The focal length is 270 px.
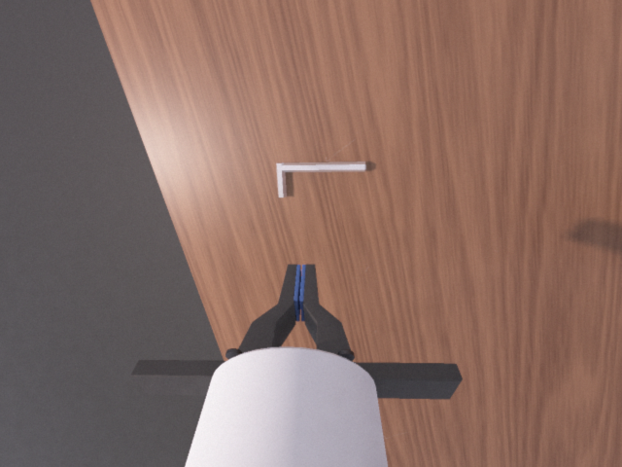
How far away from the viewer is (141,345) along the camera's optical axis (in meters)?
1.826

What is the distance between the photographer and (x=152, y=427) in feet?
6.833

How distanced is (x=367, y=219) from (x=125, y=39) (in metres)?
0.290

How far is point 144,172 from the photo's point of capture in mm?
1409

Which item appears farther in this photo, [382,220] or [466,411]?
[466,411]

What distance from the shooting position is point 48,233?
1713 millimetres

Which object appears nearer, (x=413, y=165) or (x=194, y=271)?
(x=413, y=165)

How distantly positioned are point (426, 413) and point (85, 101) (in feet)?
6.084

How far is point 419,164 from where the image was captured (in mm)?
235

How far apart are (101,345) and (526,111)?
2534 millimetres

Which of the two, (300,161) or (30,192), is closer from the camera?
(300,161)

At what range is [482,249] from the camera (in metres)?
0.244

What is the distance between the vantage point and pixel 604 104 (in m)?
0.195

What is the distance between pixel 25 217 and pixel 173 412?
5.295ft

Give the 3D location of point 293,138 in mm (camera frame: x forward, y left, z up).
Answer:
(254, 17, 88)

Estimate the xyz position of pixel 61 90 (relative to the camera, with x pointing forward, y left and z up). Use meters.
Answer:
(1.380, 1.256, 0.717)

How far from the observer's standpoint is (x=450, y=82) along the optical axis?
0.213 metres
